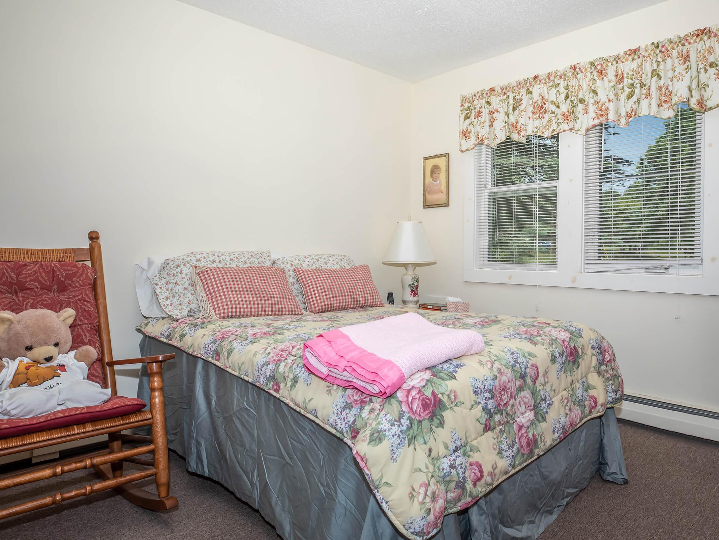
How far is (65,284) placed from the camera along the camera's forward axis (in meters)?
2.17

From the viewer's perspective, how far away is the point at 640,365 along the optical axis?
10.0 feet

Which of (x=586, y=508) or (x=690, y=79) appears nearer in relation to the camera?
(x=586, y=508)

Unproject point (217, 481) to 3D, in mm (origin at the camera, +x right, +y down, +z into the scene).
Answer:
(-621, 924, 2059)

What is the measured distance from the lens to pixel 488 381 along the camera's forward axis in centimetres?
151

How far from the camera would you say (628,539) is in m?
1.75

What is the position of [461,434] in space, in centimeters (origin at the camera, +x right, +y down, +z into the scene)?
(30, 47, 138)

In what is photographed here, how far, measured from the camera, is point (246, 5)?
286cm

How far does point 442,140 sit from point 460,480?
321cm

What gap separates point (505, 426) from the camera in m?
1.55

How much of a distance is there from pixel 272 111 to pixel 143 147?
37.1 inches

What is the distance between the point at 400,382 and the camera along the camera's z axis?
1.32 metres

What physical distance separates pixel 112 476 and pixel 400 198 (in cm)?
301

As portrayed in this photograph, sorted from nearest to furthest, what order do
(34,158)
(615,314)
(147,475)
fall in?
(147,475)
(34,158)
(615,314)

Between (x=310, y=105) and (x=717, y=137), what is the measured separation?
2.55 m

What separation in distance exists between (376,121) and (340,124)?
0.40 m

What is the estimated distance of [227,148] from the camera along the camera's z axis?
3058mm

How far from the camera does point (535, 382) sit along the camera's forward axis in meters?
1.71

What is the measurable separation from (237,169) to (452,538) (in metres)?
2.50

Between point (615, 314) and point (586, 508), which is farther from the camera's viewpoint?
point (615, 314)

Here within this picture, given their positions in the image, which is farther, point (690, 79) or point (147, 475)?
point (690, 79)

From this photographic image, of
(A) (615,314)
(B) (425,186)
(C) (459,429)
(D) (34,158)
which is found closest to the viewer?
(C) (459,429)

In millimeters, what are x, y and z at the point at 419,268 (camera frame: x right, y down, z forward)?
(540, -11, 4263)
